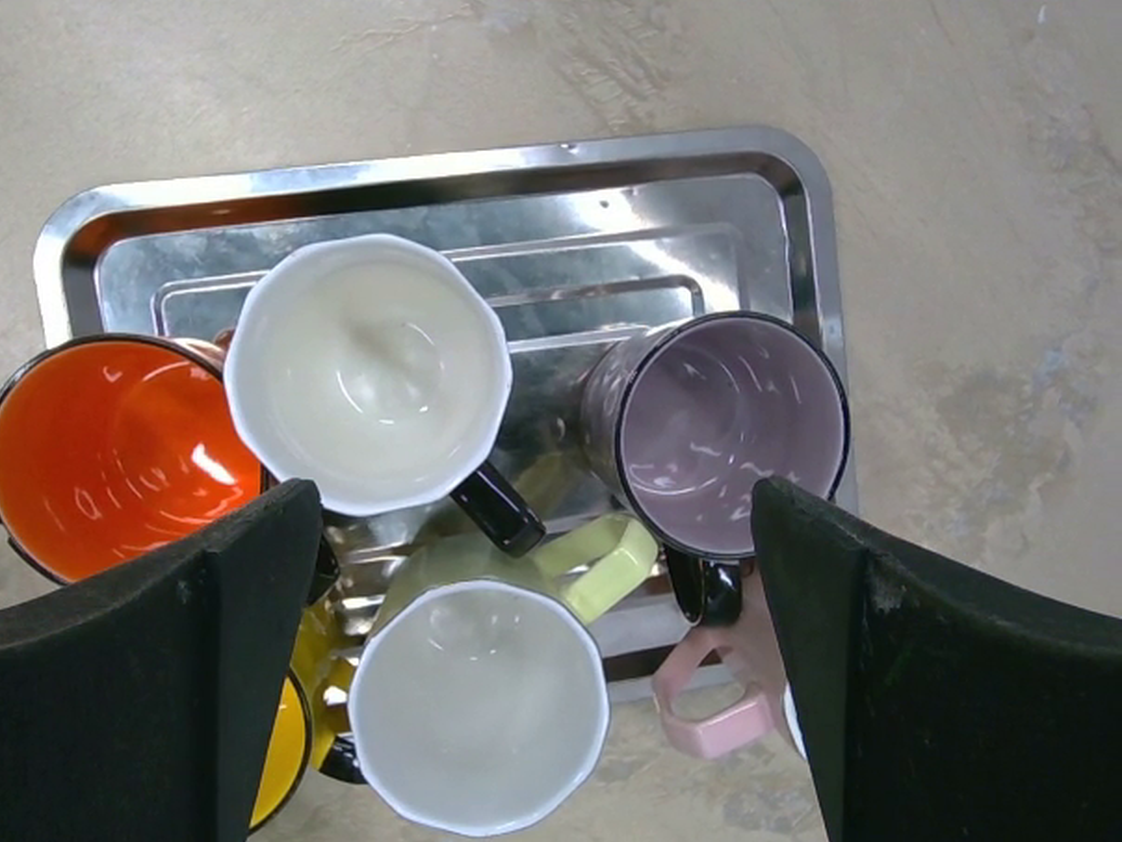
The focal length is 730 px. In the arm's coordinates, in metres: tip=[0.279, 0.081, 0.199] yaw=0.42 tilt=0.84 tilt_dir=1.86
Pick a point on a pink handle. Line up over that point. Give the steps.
Pink handle: at (747, 644)
Spot straight below the gripper: (503, 450)
Error right in the image ≈ 0.093 m
Error up in the image ≈ -0.078 m
Image right, in the arm's axes = (cos(yaw), sin(yaw)) = (cos(0.42), sin(0.42)) = (0.913, 0.408)
Image up, in the arm's axes = (-sin(yaw), cos(yaw)) = (-0.408, 0.913)
Move = error right × image right + error up × image up = 0.093 × (0.913, 0.408) + (-0.078) × (-0.408, 0.913) = (0.117, -0.033) m
Goal = tip + move = (0.279, 0.081) + (0.117, -0.033) = (0.396, 0.048) m
Distance to move = √(0.117² + (-0.033)²) = 0.122 m
Lined up before the move (within 0.02 m)? 0.122 ≥ 0.02, so no
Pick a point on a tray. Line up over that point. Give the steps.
Tray: at (599, 240)
Spot straight below the gripper: (503, 450)
Error right in the image ≈ 0.054 m
Error up in the image ≈ 0.084 m
Image right, in the arm's axes = (cos(yaw), sin(yaw)) = (cos(0.42), sin(0.42)) = (0.913, 0.408)
Image up, in the arm's axes = (-sin(yaw), cos(yaw)) = (-0.408, 0.913)
Move = error right × image right + error up × image up = 0.054 × (0.913, 0.408) + 0.084 × (-0.408, 0.913) = (0.015, 0.099) m
Goal = tip + move = (0.279, 0.081) + (0.015, 0.099) = (0.294, 0.180) m
Distance to move = √(0.015² + 0.099²) = 0.100 m
Lined up before the move (within 0.02 m)? 0.100 ≥ 0.02, so no
